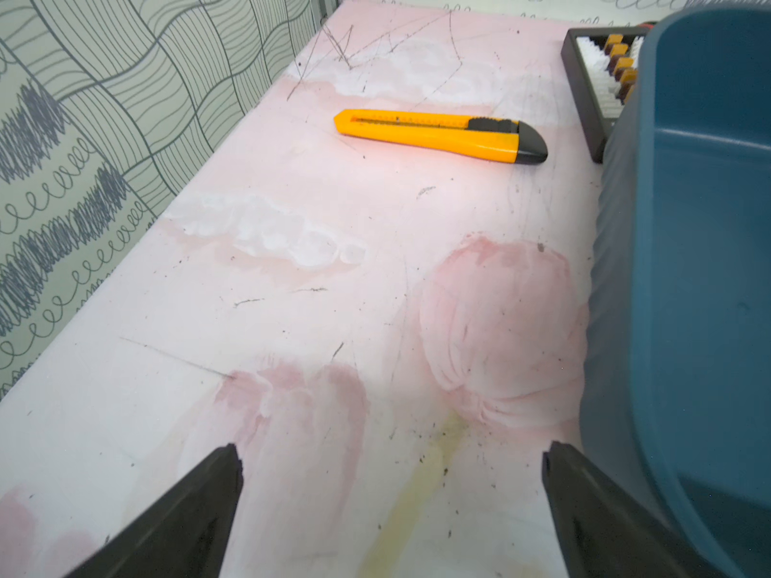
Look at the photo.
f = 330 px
- Could you work out the full three-part move from my fingertips to the yellow utility knife at pixel column 494, row 139?
[1] 69 millimetres right, 69 millimetres up, 181 millimetres forward
[2] 69 millimetres right, 69 millimetres down, 181 millimetres forward
[3] 69 millimetres left, 69 millimetres down, 181 millimetres forward
[4] 69 millimetres left, 69 millimetres up, 181 millimetres forward
- 1
- Could you tell me how far to the left or right the dark teal storage box at pixel column 722, row 410 is from the fingers?
[1] 141 millimetres left
[2] 141 millimetres right
- 2
- how far ahead along the gripper direction is the dark teal storage box at pixel column 722, row 410
[1] 58 millimetres
[2] 133 millimetres
[3] 88 millimetres
[4] 38 millimetres
- 4
